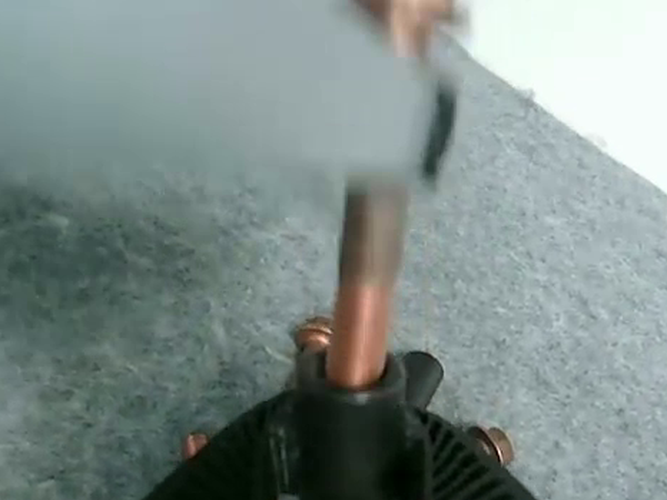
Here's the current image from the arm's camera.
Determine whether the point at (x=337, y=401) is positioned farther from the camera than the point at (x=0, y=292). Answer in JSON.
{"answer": false}
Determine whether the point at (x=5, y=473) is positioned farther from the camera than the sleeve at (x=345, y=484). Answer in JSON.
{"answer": true}
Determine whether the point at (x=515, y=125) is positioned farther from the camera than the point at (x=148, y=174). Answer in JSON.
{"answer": true}
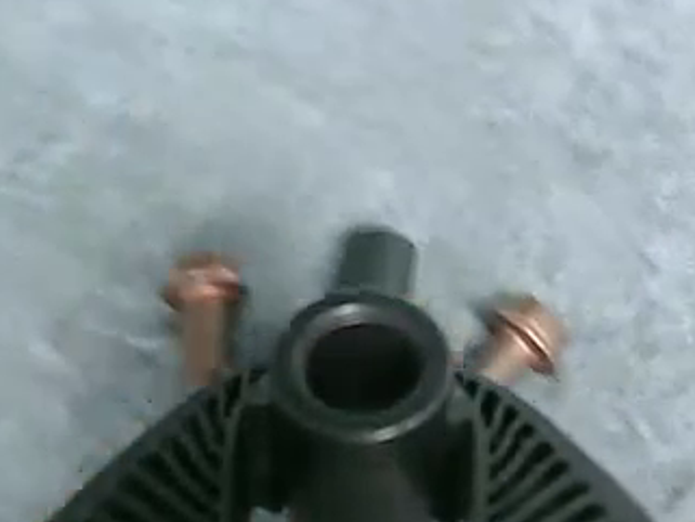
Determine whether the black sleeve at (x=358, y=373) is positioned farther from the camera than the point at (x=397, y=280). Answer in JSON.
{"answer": false}
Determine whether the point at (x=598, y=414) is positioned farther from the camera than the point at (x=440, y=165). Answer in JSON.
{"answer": false}
